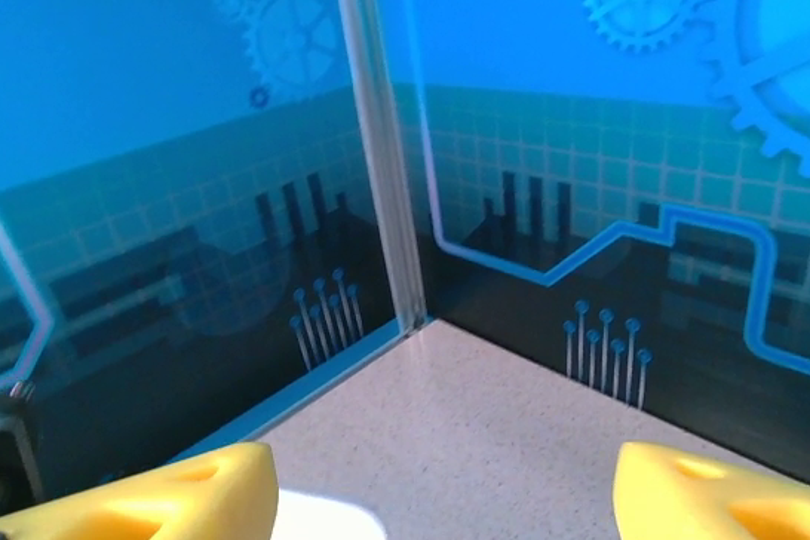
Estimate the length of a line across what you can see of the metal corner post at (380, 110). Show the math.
Physical size ~ 5.6 cm
Opposite edges: (358, 114), (395, 108)
Size in the image = sqrt((395 - 358)**2 + (114 - 108)**2) = 37 px
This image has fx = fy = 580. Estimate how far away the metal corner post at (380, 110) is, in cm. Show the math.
Distance = focal length * physical size / size in the image = 580 * 5.6 / 37 = 87.8 cm
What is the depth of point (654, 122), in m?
0.603
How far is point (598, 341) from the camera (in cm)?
77.8
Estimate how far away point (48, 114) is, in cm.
60.3
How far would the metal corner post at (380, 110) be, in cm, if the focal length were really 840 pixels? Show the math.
Distance = focal length * physical size / size in the image = 840 * 5.6 / 37 = 127.1 cm
